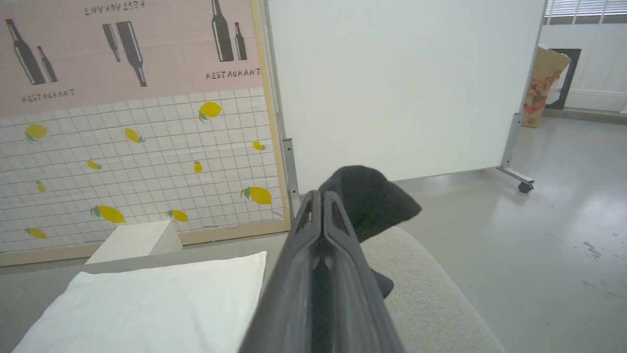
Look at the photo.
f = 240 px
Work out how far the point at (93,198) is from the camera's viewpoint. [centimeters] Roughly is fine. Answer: I'd estimate 90 centimeters.
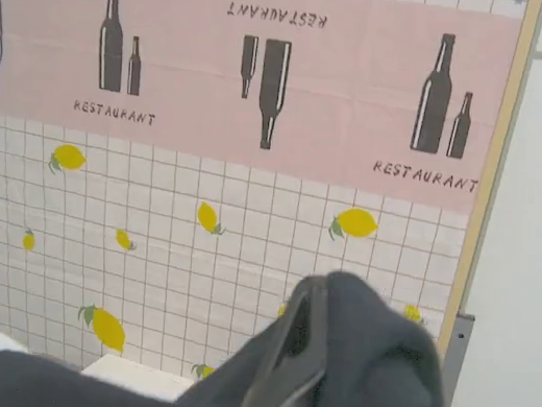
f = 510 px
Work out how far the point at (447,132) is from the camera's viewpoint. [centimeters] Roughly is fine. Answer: I'd estimate 82 centimeters.
